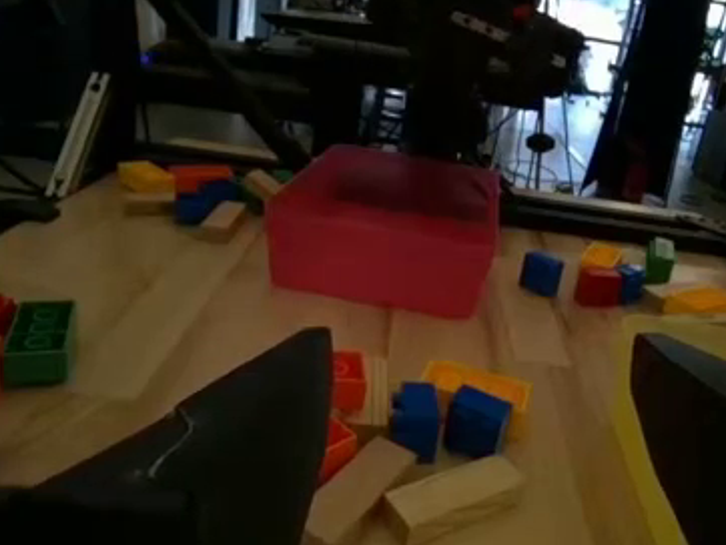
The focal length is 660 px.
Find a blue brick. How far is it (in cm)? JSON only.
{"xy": [476, 429], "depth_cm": 35.2}
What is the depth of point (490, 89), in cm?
58.8
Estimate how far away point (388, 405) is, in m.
0.375
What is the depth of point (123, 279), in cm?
50.0
